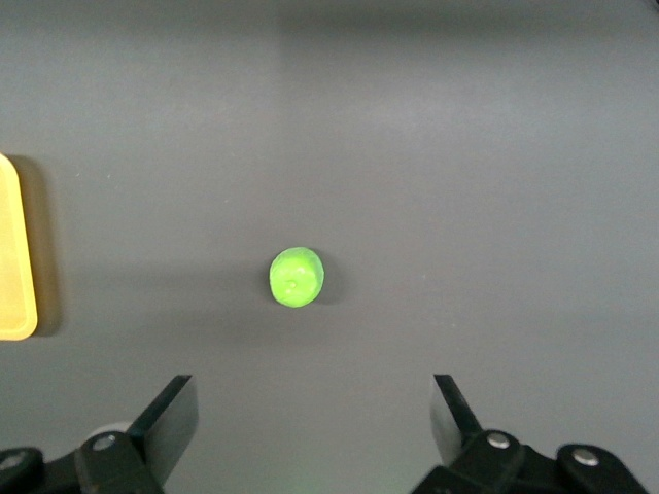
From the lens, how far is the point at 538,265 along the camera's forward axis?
0.553m

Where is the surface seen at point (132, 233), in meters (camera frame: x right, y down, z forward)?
(-0.281, -0.022, 0.557)

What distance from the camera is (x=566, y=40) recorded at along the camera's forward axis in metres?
0.493

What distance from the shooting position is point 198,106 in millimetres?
520

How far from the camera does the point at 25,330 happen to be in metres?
0.559

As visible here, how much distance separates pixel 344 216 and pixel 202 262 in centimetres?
21.1

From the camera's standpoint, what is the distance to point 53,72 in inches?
20.32

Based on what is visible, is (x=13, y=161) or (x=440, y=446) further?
(x=13, y=161)

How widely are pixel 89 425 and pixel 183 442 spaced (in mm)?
624

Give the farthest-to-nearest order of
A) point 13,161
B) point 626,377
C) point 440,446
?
point 626,377 > point 13,161 > point 440,446

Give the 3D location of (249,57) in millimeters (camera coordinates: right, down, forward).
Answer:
(-105, -245, 506)

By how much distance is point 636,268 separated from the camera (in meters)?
0.550

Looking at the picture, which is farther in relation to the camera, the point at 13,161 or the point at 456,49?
the point at 13,161

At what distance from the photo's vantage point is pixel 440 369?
0.589 meters

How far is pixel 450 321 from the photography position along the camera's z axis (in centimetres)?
57.3

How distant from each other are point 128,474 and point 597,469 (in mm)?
106

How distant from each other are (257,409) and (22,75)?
564mm

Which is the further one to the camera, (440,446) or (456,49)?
(456,49)

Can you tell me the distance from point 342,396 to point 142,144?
1.506 ft

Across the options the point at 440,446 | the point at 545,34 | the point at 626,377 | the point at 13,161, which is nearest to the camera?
the point at 440,446

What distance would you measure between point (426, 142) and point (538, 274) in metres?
0.243

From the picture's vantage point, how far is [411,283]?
56.3 cm

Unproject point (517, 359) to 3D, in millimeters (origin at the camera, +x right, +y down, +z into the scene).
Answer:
(273, 164, 583)
